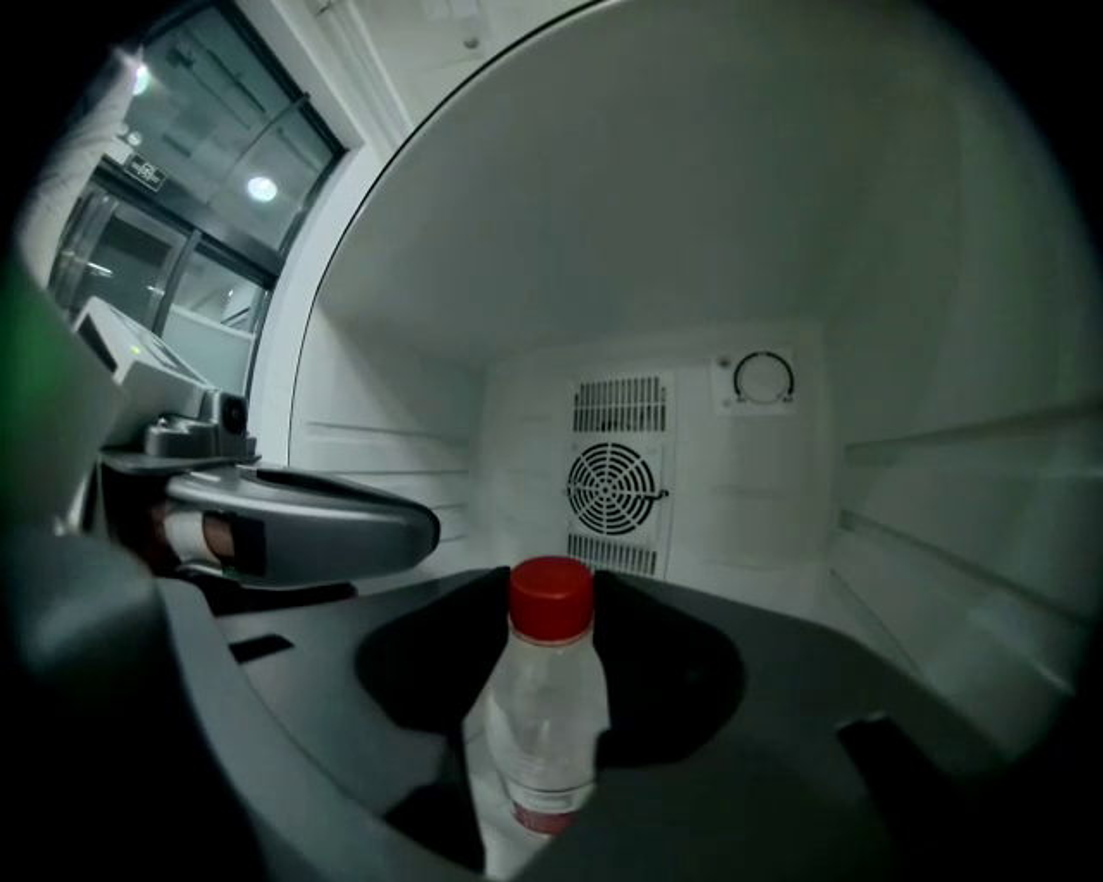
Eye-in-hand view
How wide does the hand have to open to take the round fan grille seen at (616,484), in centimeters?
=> 8.2 cm
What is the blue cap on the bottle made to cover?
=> The cap on the bottle is red, not blue, and it covers the bottle's mouth.
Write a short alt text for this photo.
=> A wide-angle view of a gripper holding a clear bottle inside a white fridge-like compartment with a vent on the back wall.
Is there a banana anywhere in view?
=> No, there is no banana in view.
